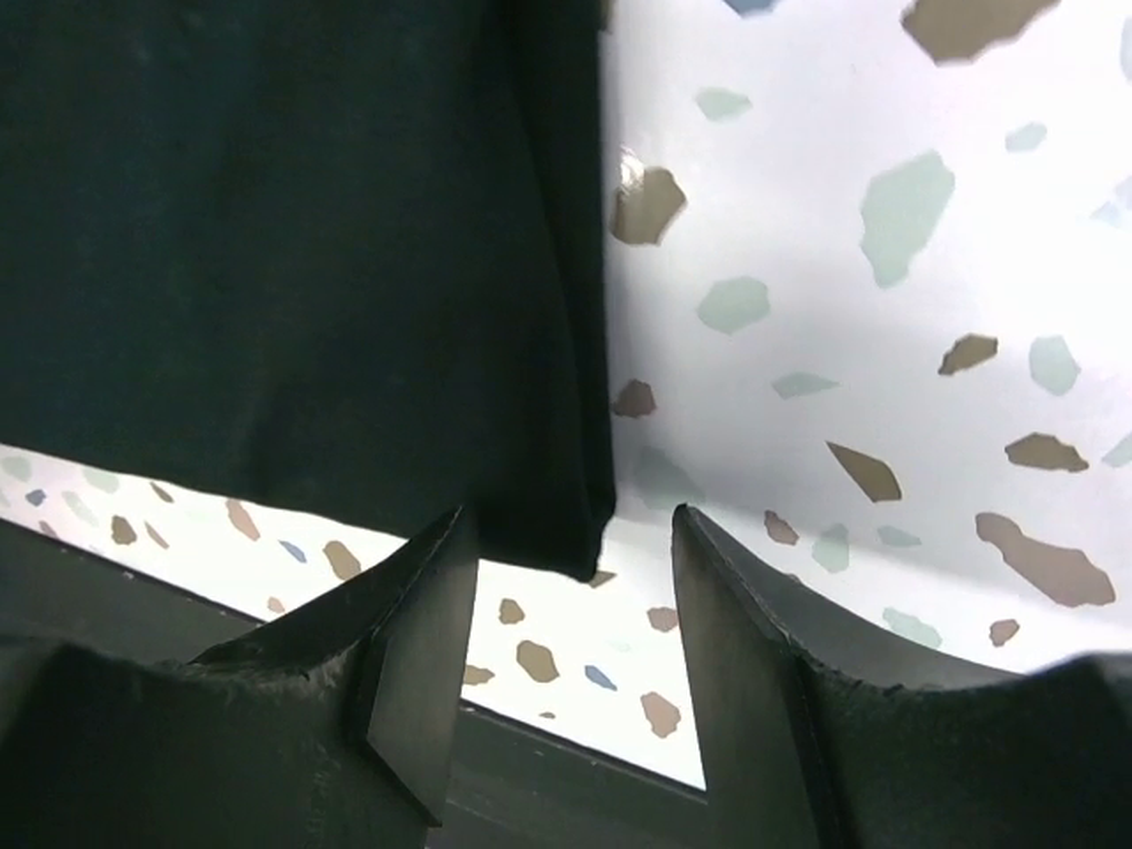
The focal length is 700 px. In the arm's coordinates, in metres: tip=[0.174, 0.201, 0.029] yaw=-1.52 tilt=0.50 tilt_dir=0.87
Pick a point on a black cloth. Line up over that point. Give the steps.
Black cloth: at (301, 234)
Spot straight below the gripper: (603, 473)
Error right in the image ≈ -0.071 m
Error up in the image ≈ 0.051 m
Image right, in the arm's axes = (cos(yaw), sin(yaw)) = (cos(-1.52), sin(-1.52)) = (0.051, -0.999)
Image up, in the arm's axes = (-sin(yaw), cos(yaw)) = (0.999, 0.051)
Move = error right × image right + error up × image up = -0.071 × (0.051, -0.999) + 0.051 × (0.999, 0.051) = (0.047, 0.074) m
Goal = tip + move = (0.174, 0.201) + (0.047, 0.074) = (0.221, 0.275) m
Length of the move = √(0.047² + 0.074²) = 0.088 m
Already lined up (within 0.02 m)? 0.088 ≥ 0.02, so no
